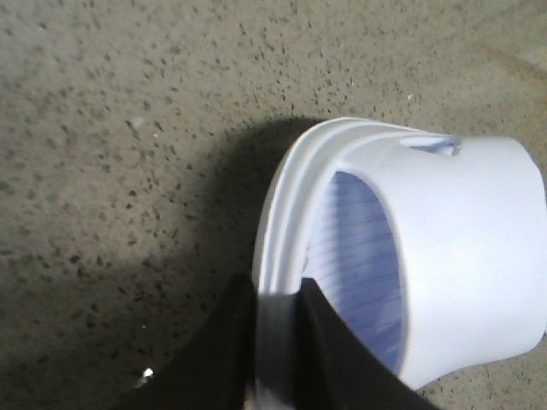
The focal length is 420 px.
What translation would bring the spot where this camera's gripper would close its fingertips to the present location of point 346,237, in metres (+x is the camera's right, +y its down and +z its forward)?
(0.024, -0.017, 0.020)

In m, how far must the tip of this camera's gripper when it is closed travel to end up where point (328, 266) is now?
0.03

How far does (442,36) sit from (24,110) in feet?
0.83

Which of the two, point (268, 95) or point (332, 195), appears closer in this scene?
point (332, 195)

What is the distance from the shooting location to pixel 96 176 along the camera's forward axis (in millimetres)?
126

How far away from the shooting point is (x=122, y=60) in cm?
13.6

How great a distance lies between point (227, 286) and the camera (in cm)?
10.4

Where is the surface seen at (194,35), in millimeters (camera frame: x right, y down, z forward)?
(-29, -56, 155)

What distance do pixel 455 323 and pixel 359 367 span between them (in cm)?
7.1

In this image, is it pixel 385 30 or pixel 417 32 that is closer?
pixel 385 30

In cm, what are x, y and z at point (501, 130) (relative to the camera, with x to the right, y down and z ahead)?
(17.0, -4.3, 31.8)

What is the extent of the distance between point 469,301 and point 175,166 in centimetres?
10.5

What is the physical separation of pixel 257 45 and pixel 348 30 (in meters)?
0.06

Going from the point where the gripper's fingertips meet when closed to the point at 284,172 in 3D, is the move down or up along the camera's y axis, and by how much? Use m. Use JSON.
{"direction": "up", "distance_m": 0.037}

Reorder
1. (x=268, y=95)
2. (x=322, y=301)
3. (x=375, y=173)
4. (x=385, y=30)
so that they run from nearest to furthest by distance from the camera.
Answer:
1. (x=322, y=301)
2. (x=375, y=173)
3. (x=268, y=95)
4. (x=385, y=30)

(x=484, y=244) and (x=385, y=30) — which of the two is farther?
(x=385, y=30)

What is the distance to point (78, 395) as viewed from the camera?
0.376 feet

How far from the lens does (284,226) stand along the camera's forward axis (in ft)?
0.35

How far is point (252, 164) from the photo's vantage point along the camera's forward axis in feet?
0.54

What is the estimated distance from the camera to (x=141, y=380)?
12.6cm

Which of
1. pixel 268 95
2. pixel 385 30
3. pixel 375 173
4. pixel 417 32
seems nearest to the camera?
pixel 375 173

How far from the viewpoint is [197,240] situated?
0.14 meters

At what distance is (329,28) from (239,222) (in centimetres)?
11.0

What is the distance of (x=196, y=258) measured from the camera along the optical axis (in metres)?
0.14

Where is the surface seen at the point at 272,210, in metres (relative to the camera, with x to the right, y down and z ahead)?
(0.000, 0.006, 0.110)

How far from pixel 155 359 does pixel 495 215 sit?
120 mm

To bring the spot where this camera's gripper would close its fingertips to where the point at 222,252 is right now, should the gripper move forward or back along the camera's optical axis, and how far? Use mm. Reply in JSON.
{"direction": "forward", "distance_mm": 33}
